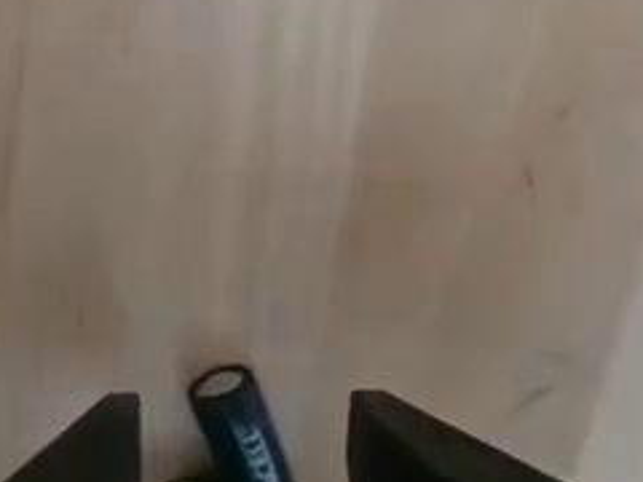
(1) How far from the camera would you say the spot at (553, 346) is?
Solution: ~14.2 cm
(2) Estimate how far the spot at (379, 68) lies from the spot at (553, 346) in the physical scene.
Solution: ~5.3 cm
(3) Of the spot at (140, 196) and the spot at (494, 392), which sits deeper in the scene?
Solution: the spot at (494, 392)
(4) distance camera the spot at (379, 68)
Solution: ~12.1 cm
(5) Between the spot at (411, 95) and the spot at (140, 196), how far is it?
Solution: ~4.0 cm
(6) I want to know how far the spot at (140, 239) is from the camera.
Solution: ~11.6 cm
